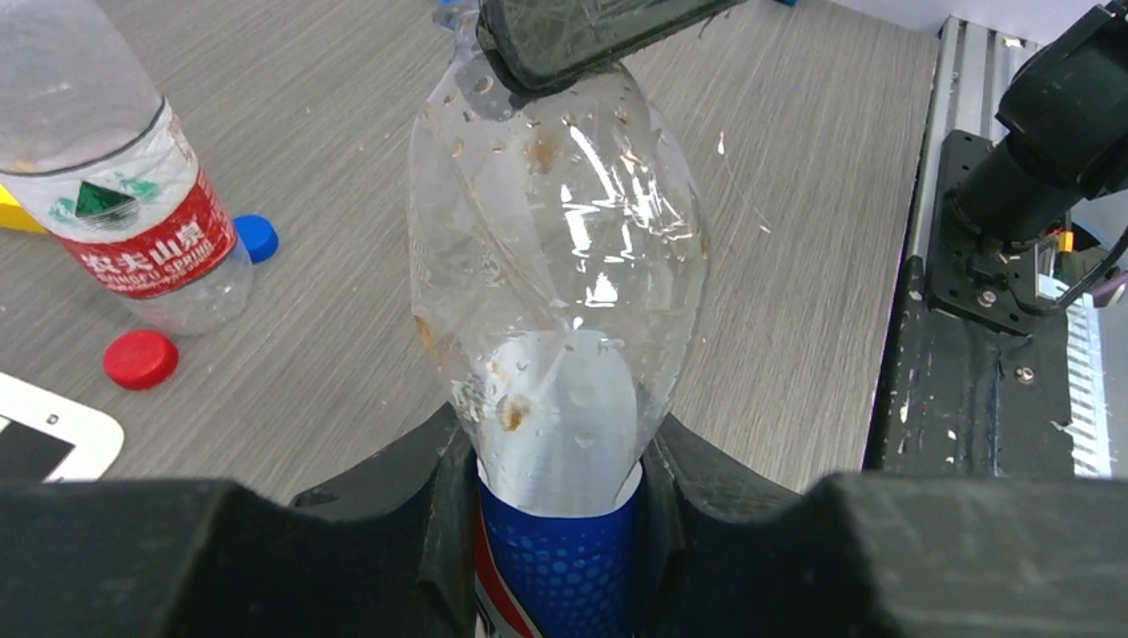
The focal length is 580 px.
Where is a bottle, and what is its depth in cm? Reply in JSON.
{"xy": [104, 176], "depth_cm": 21.9}
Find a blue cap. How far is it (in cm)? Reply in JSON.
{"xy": [256, 231], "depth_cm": 34.4}
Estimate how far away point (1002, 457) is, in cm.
32.9
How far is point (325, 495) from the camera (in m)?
0.074
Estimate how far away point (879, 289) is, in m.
0.392
